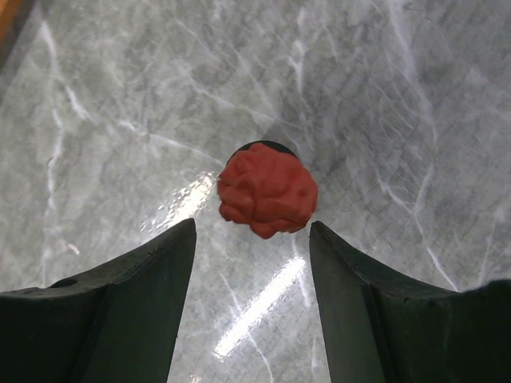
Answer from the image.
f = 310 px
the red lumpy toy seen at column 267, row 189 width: 1.7 in
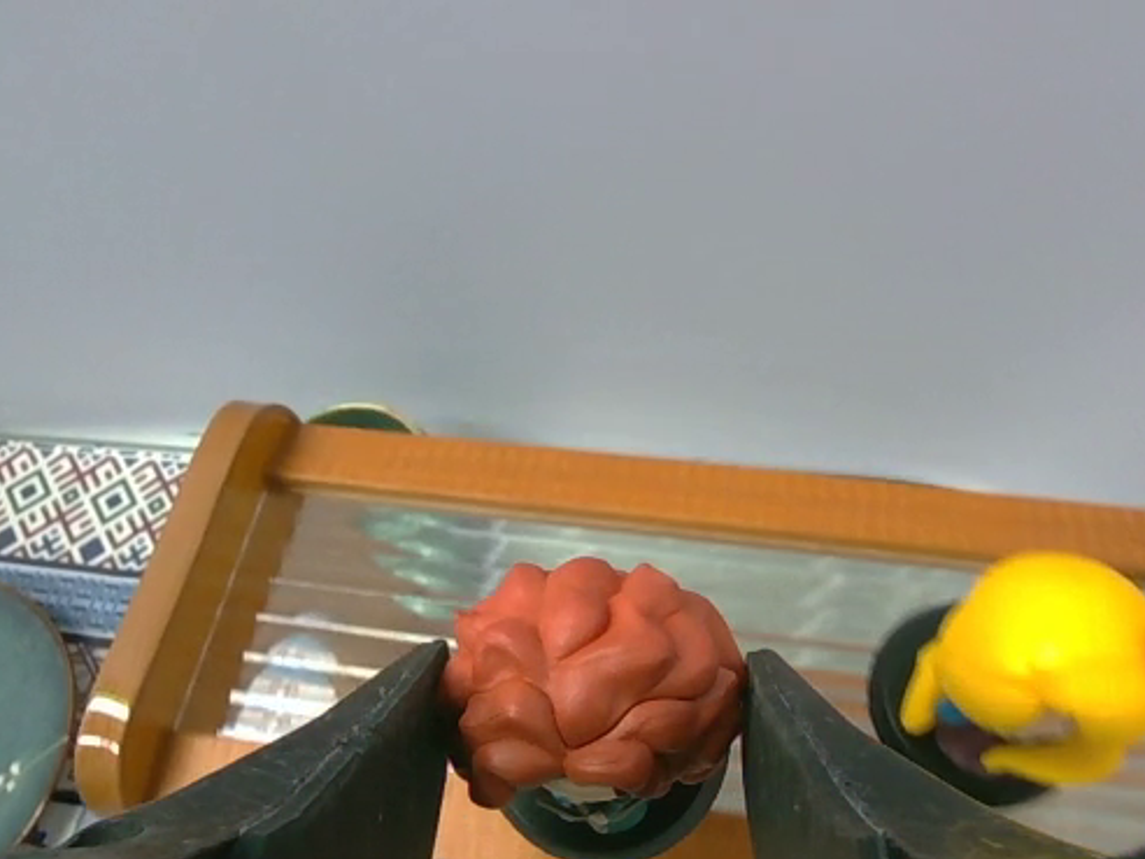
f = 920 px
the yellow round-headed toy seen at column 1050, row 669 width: 1.5 in
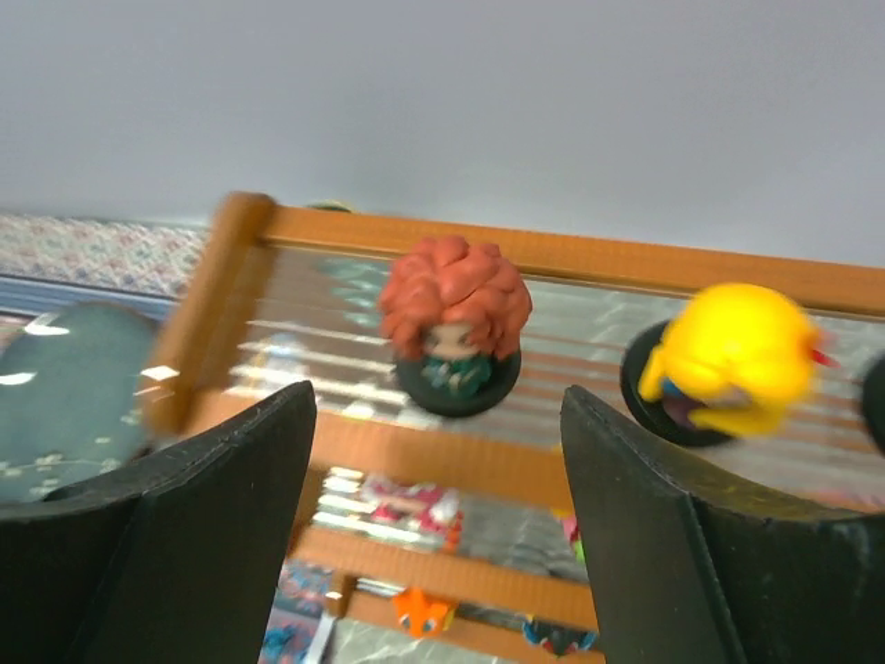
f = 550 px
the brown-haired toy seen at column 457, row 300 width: 1.7 in
